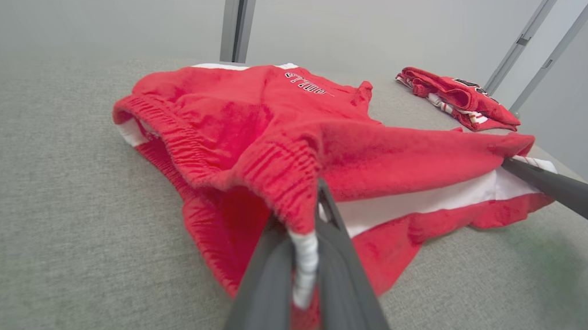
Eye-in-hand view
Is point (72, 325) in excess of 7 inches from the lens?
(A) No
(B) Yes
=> A
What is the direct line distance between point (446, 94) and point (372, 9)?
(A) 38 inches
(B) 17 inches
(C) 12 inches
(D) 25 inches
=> B
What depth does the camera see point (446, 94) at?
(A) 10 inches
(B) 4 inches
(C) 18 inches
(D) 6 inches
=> C
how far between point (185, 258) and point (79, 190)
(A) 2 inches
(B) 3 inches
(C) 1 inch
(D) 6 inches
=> B
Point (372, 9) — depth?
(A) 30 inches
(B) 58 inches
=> A
